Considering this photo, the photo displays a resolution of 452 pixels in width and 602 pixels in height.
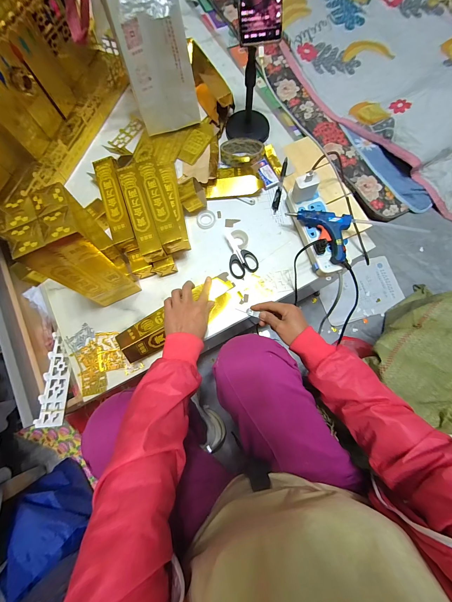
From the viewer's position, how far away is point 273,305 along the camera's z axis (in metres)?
0.472

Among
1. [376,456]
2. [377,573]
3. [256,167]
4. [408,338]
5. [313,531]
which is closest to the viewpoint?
[377,573]

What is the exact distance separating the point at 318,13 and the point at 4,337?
175.8 centimetres

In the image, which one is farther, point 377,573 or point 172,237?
point 172,237

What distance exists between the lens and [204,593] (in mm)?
201

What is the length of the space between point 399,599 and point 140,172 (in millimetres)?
650

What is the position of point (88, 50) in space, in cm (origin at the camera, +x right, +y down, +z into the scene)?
(-36.2, -66.3, 64.7)

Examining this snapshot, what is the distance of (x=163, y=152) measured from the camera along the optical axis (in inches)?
24.13

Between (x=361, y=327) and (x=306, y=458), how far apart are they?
2.005ft

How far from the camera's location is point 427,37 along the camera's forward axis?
3.404 ft

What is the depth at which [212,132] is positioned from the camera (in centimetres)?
61.2

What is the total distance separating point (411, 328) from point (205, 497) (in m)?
0.535

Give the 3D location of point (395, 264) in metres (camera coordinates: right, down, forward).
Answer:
(0.617, -0.133, 0.889)

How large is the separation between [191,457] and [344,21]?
5.838ft

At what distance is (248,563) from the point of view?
0.211 meters

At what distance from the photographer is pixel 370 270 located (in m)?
0.876

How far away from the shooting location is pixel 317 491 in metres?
0.292

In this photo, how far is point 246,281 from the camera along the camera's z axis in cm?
52.9

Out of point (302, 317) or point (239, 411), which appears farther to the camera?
point (302, 317)

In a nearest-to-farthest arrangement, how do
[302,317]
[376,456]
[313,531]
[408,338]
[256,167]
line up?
[313,531] < [376,456] < [302,317] < [408,338] < [256,167]

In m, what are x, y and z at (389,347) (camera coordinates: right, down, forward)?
(0.342, 0.097, 0.513)

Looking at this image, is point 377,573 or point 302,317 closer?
point 377,573

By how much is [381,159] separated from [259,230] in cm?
75.1
